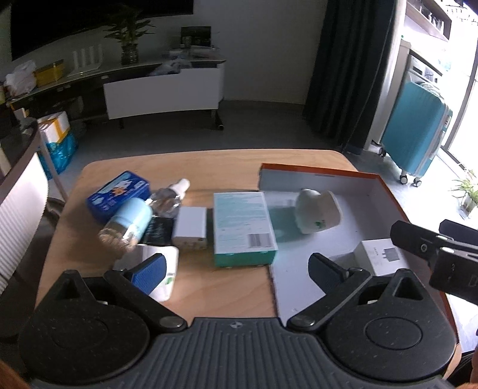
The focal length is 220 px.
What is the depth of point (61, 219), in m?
0.266
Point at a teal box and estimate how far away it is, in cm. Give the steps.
Position in the image: (242, 227)
Edge pixels: (213, 230), (272, 228)
Apparent size = √((272 - 213)² + (230 - 228)²) = 59 px
True size ≈ 6.8 cm
Distance from the camera = focal length · true size / apparent size = 220 · 6.8 / 59 = 25.4 cm
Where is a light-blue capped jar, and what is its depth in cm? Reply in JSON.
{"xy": [127, 223], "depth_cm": 22.9}
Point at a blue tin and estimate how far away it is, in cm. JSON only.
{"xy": [118, 191], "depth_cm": 27.7}
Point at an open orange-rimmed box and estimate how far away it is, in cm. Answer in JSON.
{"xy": [385, 186], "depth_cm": 32.2}
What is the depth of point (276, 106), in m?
1.537
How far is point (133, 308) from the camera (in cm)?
6.8
